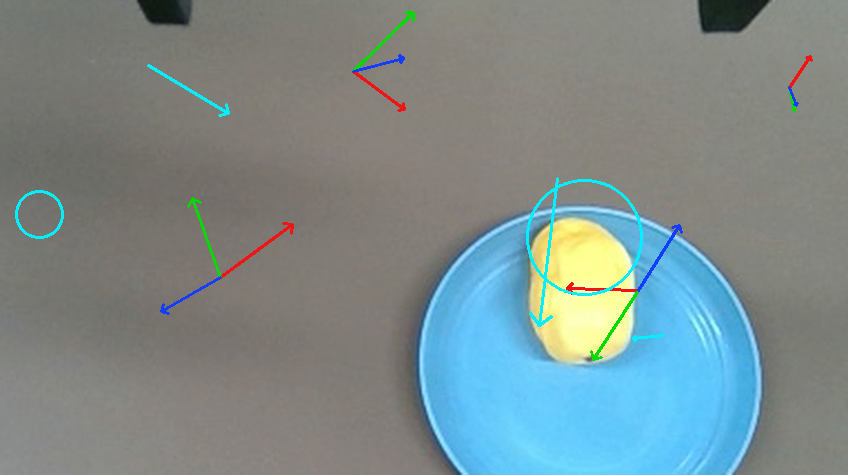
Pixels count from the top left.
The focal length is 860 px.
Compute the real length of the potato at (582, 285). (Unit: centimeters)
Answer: 8.5 cm
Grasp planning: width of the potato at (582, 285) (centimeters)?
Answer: 5.9 cm
